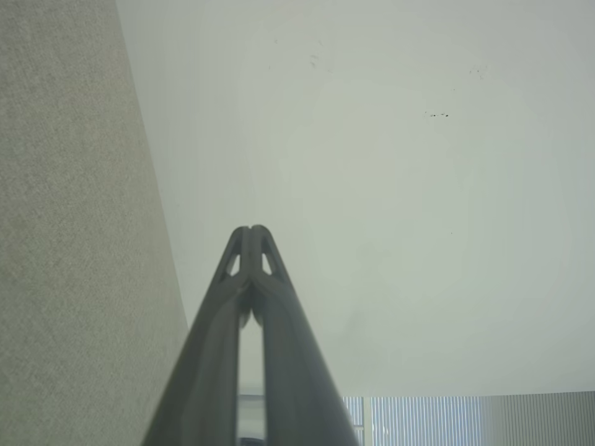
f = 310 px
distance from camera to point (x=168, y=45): 48.2 cm
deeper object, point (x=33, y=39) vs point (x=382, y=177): point (x=382, y=177)
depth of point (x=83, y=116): 19.9 cm
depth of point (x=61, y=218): 17.7 cm
